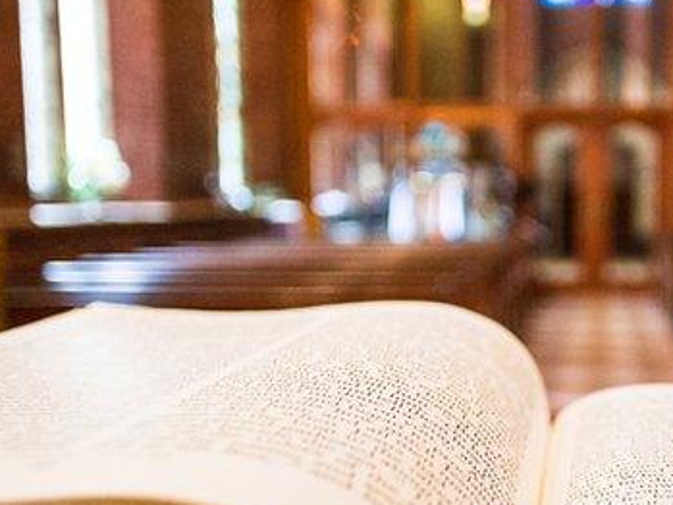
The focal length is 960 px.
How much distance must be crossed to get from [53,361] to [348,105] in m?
11.6

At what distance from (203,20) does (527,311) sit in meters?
4.35

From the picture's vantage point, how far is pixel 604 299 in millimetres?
10663

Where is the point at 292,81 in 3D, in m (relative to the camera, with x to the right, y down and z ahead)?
(-0.46, -2.05, 12.24)

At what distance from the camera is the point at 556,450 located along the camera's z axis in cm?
79

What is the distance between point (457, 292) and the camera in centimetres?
358

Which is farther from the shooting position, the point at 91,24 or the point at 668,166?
the point at 668,166

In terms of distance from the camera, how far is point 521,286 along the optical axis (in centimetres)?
830

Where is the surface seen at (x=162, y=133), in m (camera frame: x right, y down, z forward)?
(-1.49, -1.06, 9.45)

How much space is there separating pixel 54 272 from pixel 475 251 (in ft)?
9.67

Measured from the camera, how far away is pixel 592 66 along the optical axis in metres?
11.2

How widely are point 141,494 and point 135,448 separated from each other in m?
0.07

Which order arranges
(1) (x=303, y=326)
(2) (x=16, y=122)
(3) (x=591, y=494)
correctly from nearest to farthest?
(3) (x=591, y=494) < (1) (x=303, y=326) < (2) (x=16, y=122)

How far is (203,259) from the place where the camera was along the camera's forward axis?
529cm

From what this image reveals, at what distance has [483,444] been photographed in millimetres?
707

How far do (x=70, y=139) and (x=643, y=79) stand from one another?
10527 mm

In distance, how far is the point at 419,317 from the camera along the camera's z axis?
105 centimetres

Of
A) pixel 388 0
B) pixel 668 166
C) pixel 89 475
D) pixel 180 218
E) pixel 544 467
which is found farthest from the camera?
pixel 388 0

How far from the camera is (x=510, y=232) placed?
1049cm

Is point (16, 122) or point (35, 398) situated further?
point (16, 122)

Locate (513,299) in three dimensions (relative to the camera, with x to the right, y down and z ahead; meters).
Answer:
(1.31, 0.35, 7.00)

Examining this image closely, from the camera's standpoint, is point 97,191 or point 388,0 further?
point 388,0

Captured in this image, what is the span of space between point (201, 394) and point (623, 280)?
11.4 metres
